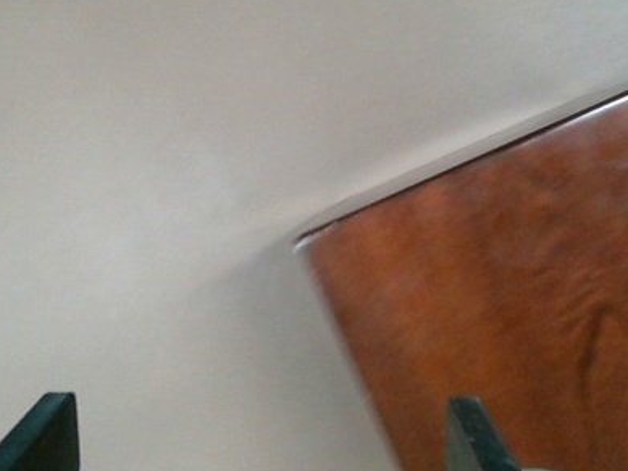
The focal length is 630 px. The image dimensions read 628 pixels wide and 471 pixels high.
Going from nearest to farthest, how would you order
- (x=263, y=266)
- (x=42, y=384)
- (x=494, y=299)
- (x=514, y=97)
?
(x=494, y=299) → (x=514, y=97) → (x=263, y=266) → (x=42, y=384)

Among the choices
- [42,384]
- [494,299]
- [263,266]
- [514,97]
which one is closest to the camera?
[494,299]

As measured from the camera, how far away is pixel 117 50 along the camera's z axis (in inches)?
24.24

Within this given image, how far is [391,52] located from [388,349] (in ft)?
1.005

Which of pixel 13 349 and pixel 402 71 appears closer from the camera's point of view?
pixel 402 71

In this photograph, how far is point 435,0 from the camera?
578mm

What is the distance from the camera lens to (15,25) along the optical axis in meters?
0.624

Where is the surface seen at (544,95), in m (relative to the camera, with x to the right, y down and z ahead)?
(0.215, -0.131, 0.579)

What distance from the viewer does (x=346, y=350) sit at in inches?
16.39

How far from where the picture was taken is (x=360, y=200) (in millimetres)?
606

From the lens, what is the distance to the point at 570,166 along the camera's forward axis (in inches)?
15.02

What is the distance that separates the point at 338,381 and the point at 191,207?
0.228 m

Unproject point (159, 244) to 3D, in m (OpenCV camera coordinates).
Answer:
(-0.158, 0.008, 0.637)

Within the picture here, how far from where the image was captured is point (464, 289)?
399 mm

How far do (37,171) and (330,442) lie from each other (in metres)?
0.409

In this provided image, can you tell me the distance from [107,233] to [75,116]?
4.88 inches

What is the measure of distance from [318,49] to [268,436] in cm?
39.2

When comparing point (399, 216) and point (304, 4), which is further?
point (304, 4)

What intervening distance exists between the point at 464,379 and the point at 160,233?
0.353 m

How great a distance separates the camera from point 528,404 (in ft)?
1.324

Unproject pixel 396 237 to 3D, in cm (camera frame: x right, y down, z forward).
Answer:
(5.2, 0.1, 40.0)

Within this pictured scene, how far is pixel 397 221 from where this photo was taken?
15.70 inches
